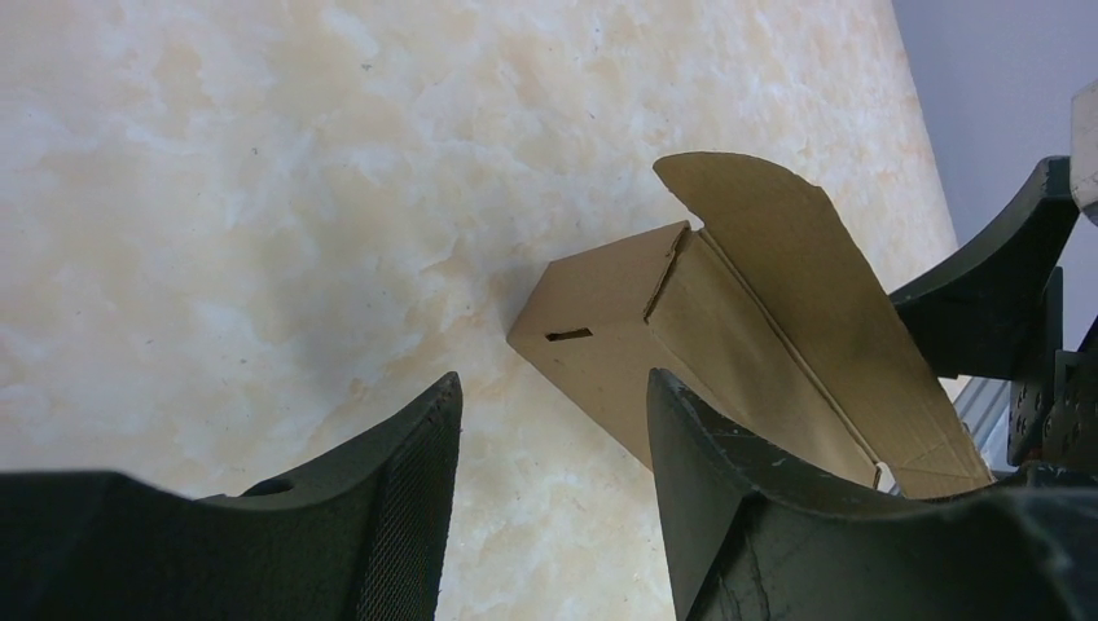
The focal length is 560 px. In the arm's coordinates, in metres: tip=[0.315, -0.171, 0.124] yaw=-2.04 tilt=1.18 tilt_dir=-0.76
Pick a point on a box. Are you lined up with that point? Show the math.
Box: at (741, 303)
Going straight down, the gripper lands at: (407, 401)
Error right in the image ≈ 0.106 m
Error up in the image ≈ 0.040 m
Image right, in the arm's axes = (cos(yaw), sin(yaw)) = (cos(-2.04), sin(-2.04)) = (-0.452, -0.892)
Image up, in the arm's axes = (-sin(yaw), cos(yaw)) = (0.892, -0.452)
Move = error right × image right + error up × image up = 0.106 × (-0.452, -0.892) + 0.040 × (0.892, -0.452) = (-0.012, -0.113) m
Target = tip + move = (0.315, -0.171) + (-0.012, -0.113) = (0.303, -0.284) m
Length of the move = √((-0.012)² + (-0.113)²) = 0.114 m
Lined up (within 0.02 m)? 0.114 ≥ 0.02, so no
